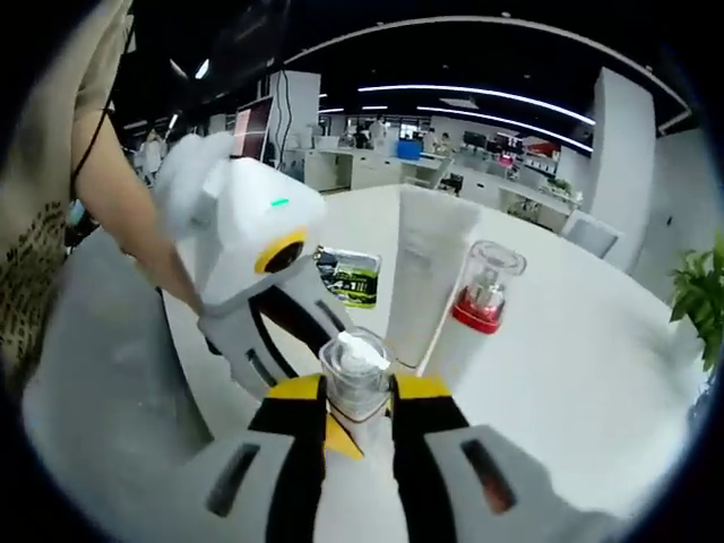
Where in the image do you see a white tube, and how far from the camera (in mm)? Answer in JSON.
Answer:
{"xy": [424, 272], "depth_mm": 170}

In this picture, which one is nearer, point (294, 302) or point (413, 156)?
point (294, 302)

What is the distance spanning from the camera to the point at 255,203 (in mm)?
82

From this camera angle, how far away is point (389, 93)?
4438 millimetres

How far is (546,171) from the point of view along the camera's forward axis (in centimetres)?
354.9

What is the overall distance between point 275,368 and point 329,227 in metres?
0.501

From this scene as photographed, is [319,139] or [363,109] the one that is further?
[363,109]

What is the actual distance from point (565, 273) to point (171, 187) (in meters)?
0.753

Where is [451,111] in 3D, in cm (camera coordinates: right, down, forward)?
(218.0, -376.8, 442.6)

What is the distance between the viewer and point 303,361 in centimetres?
24.9

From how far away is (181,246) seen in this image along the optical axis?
8.2 centimetres

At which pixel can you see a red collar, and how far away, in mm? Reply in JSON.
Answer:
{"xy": [477, 315], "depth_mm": 139}

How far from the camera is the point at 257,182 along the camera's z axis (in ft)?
0.283

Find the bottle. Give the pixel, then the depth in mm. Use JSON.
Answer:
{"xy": [358, 372], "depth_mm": 92}

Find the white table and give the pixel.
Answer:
(588, 384)

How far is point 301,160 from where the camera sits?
3.779 metres

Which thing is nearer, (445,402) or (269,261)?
(445,402)

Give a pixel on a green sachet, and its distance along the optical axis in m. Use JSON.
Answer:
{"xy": [348, 275], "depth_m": 0.401}

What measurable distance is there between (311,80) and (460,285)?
529.7 centimetres

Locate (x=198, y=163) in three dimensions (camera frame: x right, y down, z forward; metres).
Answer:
(-0.064, -0.042, 0.071)

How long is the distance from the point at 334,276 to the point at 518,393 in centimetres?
32.8

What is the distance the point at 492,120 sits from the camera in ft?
13.247
